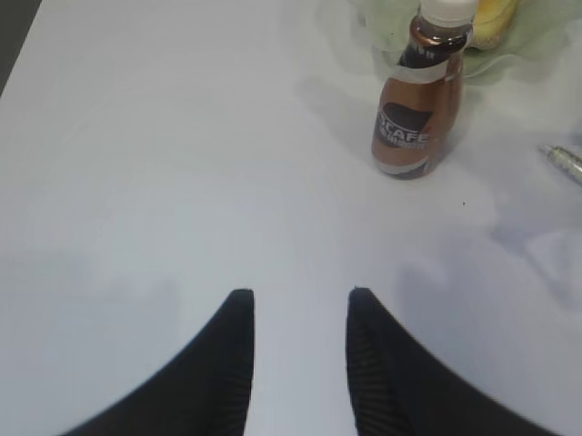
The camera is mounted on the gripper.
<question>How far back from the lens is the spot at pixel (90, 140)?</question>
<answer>428mm</answer>
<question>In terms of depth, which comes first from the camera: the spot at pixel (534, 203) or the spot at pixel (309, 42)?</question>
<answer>the spot at pixel (534, 203)</answer>
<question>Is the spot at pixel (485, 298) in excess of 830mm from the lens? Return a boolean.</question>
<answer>false</answer>
